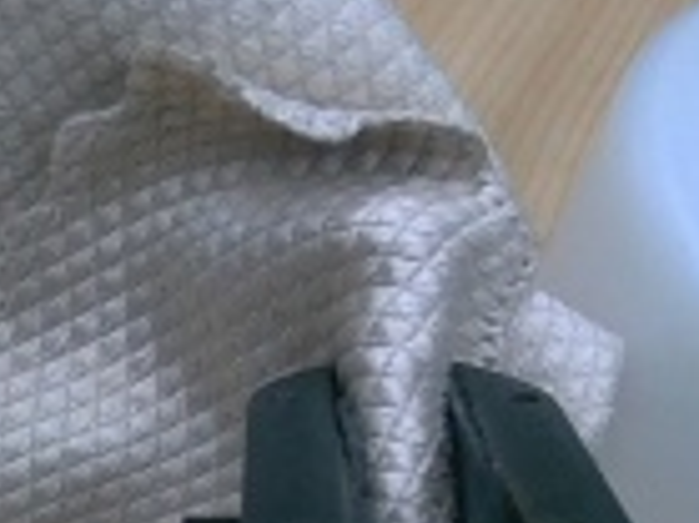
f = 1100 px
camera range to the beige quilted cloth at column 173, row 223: 10.7 cm
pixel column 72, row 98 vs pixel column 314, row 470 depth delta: 2.6 cm
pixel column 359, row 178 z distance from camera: 10.1 cm
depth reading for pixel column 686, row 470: 11.7 cm
